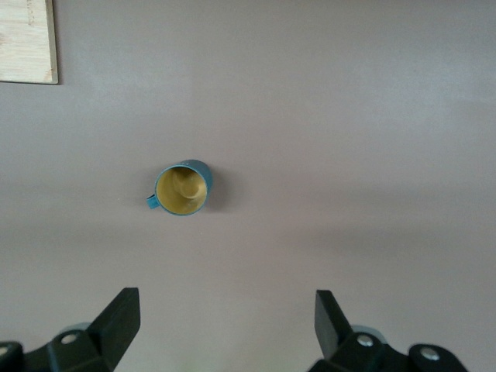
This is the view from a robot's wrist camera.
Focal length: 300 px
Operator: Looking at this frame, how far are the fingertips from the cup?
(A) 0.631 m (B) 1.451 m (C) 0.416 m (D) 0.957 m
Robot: C
